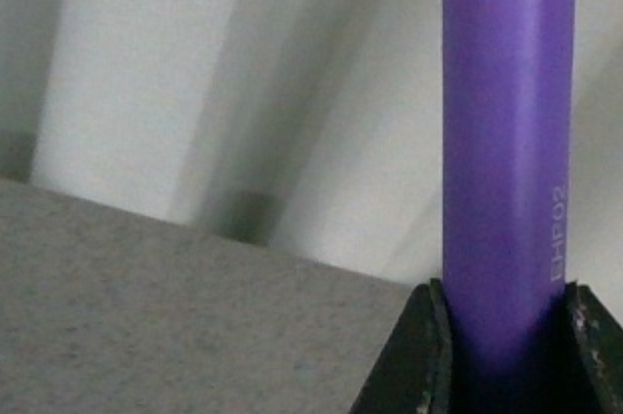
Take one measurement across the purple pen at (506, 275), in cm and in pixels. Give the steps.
Physical size ≈ 1.4 cm
Edges: (442, 275), (562, 276)
Size in the image = √((562 − 442)² + (276 − 275)²) = 120 px
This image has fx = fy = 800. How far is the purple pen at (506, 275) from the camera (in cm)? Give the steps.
Depth = focal length × physical size / size in the image = 800 × 1.4 / 120 = 9.3 cm
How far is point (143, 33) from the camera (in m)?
0.358
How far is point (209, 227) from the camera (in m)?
0.454
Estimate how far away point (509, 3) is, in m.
0.087
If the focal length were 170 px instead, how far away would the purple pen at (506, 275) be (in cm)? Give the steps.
Depth = focal length × physical size / size in the image = 170 × 1.4 / 120 = 2.0 cm
